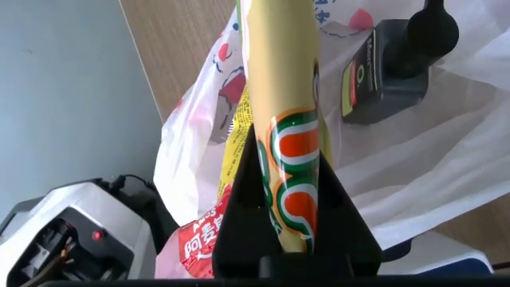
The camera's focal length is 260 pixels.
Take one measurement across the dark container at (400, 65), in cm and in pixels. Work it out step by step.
Actual size ≈ 6.2 cm
Edges: (365, 42), (428, 84)
Size in the image = √((428 - 365)² + (84 - 42)²) = 76 px
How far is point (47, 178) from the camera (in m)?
1.002
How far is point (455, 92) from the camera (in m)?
0.269
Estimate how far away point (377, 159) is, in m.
0.283
